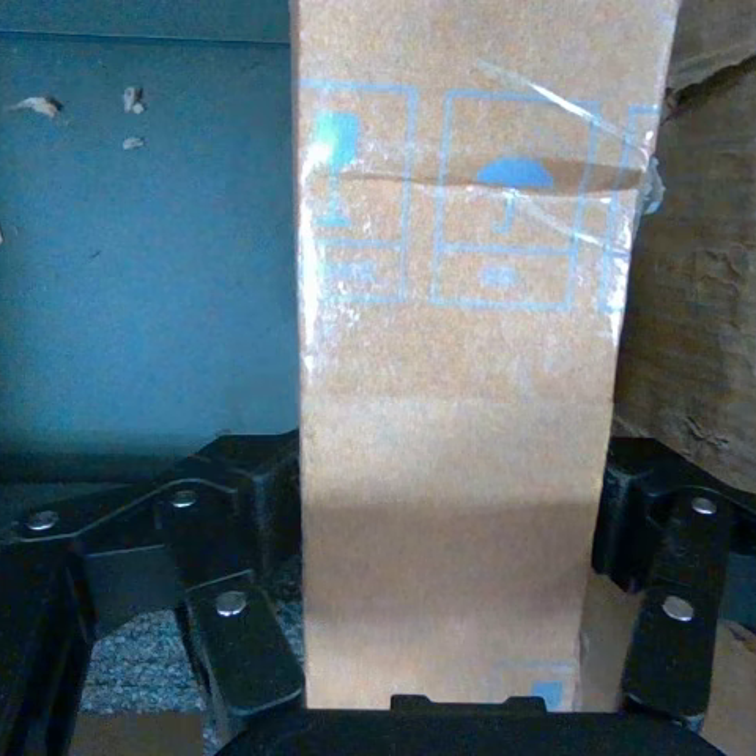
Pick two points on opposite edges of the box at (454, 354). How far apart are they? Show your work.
Real size ≈ 5.3 cm
Edges: (301, 354), (616, 354)
Size in pixels = 616 - 301 = 315 px
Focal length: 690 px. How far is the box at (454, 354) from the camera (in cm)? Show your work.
Distance = focal length × real size / size in pixels = 690 × 5.3 / 315 = 11.6 cm
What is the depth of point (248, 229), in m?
0.273
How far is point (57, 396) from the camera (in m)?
0.288
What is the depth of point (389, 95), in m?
0.105
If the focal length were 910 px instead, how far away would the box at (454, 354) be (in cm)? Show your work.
Distance = focal length × real size / size in pixels = 910 × 5.3 / 315 = 15.3 cm
